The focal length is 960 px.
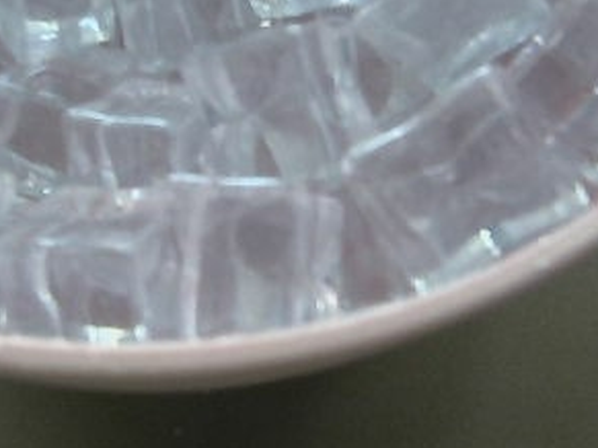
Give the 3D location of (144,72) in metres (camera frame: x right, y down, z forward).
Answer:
(-0.027, -0.027, 0.165)

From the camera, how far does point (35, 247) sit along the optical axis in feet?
0.40

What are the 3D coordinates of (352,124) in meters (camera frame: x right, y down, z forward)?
(0.008, -0.015, 0.148)

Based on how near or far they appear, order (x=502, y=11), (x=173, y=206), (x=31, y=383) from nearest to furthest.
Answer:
(x=173, y=206), (x=502, y=11), (x=31, y=383)

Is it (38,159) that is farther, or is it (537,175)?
(38,159)

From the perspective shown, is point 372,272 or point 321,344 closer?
point 321,344

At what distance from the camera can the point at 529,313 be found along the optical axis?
0.21 meters

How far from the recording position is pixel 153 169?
14.4 cm

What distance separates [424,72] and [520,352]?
77 millimetres

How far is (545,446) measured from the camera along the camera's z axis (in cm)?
19.9

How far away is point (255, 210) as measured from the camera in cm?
12.7

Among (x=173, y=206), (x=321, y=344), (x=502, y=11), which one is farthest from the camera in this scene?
(x=502, y=11)

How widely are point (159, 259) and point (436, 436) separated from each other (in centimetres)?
9.5

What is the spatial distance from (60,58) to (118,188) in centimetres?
3.4

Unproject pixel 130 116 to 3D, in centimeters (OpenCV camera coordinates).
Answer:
(-2.6, -1.6, 14.4)

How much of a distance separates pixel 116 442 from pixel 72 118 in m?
0.08

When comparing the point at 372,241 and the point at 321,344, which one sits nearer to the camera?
the point at 321,344

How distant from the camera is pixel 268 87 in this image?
149 mm

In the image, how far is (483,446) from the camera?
19.8cm

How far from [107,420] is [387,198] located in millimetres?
93

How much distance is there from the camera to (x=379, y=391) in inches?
7.93

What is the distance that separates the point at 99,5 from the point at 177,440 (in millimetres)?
88

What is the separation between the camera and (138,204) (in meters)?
0.14
